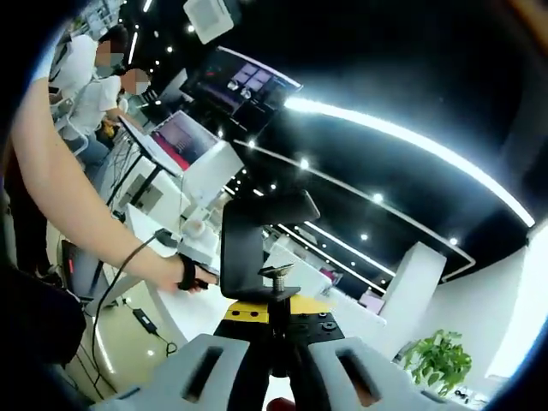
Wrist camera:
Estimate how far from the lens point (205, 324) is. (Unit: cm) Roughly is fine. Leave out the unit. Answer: 25
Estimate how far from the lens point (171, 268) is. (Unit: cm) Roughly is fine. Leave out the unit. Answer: 24
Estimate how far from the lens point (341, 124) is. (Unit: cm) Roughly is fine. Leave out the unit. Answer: 246
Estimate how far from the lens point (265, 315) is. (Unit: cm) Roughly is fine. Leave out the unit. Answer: 8
